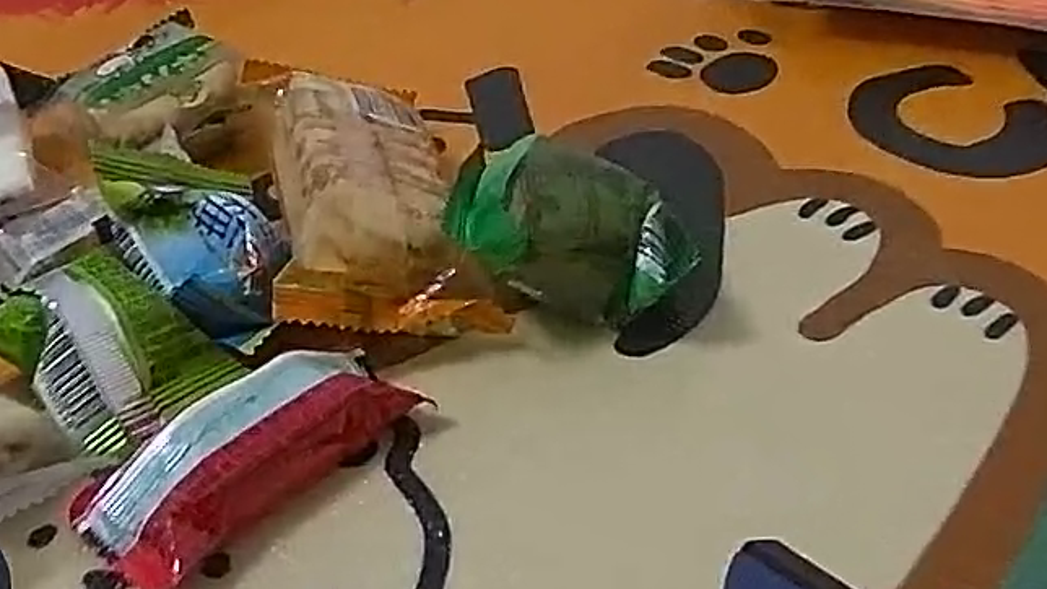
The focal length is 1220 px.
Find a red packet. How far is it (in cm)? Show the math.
Pixel: (246, 471)
Edges: (104, 555), (362, 368)
Span in the image = √((362 − 104)² + (555 − 368)²) = 319 px
Actual span ≈ 6.3 cm
Depth = focal length × actual span / span in the image = 1220 × 6.3 / 319 = 24.1 cm
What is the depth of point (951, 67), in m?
0.352
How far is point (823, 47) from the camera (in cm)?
37.2
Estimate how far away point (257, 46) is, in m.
0.421
